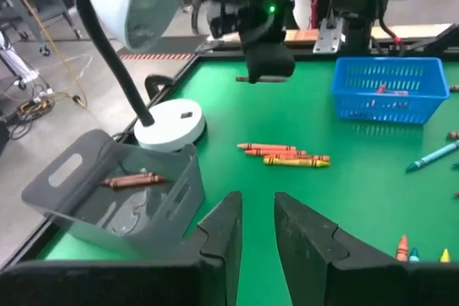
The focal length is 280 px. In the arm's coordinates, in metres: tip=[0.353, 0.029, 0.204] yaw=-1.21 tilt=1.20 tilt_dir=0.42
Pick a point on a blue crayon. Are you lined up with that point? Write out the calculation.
Blue crayon: at (455, 145)
Where the gripper would land, going straight down: below the picture
Gap right in the picture: about 0.258 m
Gap up in the picture: about 0.211 m
Picture right, in the arm's axes = (cos(yaw), sin(yaw)) = (cos(-1.21), sin(-1.21)) = (0.353, -0.936)
Picture up, in the arm's axes = (-sin(yaw), cos(yaw)) = (0.936, 0.353)
Move = gap right * picture right + gap up * picture up = 0.258 * (0.353, -0.936) + 0.211 * (0.936, 0.353) = (0.289, -0.167) m
Goal = tip + move = (0.353, 0.029) + (0.289, -0.167) = (0.642, -0.138) m
Distance to move = sqrt(0.289^2 + (-0.167)^2) = 0.334 m
Lined up (within 0.02 m)? 0.334 >= 0.02, so no
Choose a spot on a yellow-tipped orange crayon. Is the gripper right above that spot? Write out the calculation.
Yellow-tipped orange crayon: at (402, 245)
Where the gripper would land, going straight down: below the picture
Gap right in the picture: about 0.137 m
Gap up in the picture: about 0.083 m
Picture right, in the arm's axes = (cos(yaw), sin(yaw)) = (cos(-1.21), sin(-1.21)) = (0.353, -0.936)
Picture up, in the arm's axes = (-sin(yaw), cos(yaw)) = (0.936, 0.353)
Move = gap right * picture right + gap up * picture up = 0.137 * (0.353, -0.936) + 0.083 * (0.936, 0.353) = (0.126, -0.099) m
Goal = tip + move = (0.353, 0.029) + (0.126, -0.099) = (0.479, -0.070) m
Distance to move = sqrt(0.126^2 + (-0.099)^2) = 0.160 m
Lined up (within 0.02 m)? 0.160 >= 0.02, so no
